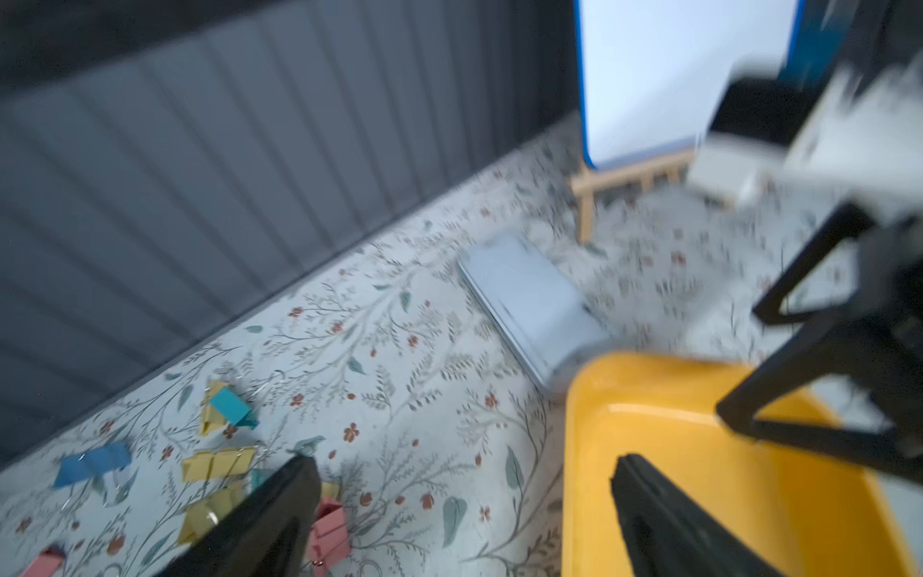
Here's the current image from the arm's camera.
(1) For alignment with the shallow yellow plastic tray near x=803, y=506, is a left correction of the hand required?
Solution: No.
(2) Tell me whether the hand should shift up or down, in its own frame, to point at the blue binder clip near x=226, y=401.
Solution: Down.
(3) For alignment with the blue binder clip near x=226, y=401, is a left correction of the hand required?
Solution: Yes.
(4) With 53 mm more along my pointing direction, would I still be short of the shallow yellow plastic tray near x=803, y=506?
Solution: Yes.
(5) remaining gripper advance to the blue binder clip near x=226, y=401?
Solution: About 191 mm.
